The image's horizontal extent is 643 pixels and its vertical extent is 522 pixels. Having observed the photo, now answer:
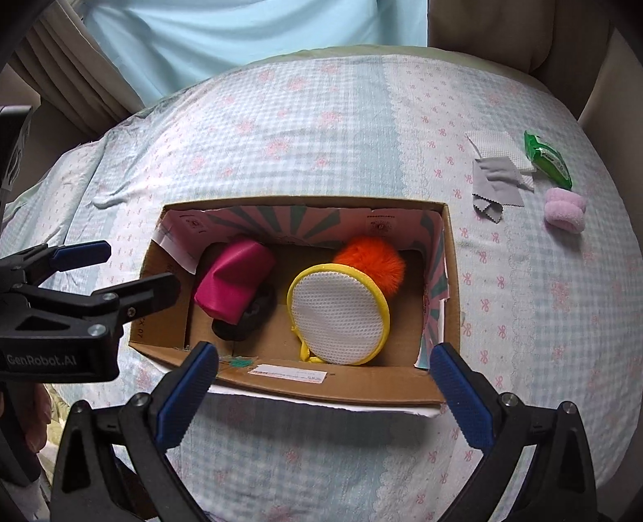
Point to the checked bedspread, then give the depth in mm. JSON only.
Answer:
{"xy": [322, 137], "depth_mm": 382}

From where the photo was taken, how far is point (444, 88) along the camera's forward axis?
0.383 meters

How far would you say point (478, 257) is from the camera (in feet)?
0.893

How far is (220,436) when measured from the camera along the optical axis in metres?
0.248

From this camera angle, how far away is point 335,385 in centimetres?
18.4

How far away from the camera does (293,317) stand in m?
0.266

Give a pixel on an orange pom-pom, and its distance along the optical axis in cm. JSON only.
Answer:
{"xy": [372, 258], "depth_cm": 23.1}

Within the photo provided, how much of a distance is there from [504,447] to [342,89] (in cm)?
55.4

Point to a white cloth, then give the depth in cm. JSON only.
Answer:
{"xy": [492, 145], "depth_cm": 31.6}

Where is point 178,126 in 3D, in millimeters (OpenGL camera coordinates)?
(-366, 352, -508)

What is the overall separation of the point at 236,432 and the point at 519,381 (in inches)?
13.91

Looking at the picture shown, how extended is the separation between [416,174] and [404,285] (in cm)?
16.7

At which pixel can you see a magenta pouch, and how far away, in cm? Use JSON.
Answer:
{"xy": [232, 283], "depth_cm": 26.0}

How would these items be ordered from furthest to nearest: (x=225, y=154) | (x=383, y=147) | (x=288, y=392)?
(x=225, y=154)
(x=383, y=147)
(x=288, y=392)

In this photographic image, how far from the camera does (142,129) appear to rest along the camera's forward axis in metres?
0.572

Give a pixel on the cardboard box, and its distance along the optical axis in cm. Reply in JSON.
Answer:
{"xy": [304, 384], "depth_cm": 18.3}

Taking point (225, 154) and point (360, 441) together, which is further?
point (225, 154)

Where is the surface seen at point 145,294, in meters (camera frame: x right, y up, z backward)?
(-0.085, -0.015, -0.099)

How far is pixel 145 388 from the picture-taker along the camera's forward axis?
0.285m

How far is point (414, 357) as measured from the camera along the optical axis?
0.802ft

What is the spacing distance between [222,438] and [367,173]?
41.4 cm

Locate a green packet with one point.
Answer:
(548, 158)

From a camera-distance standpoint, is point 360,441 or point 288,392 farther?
point 360,441
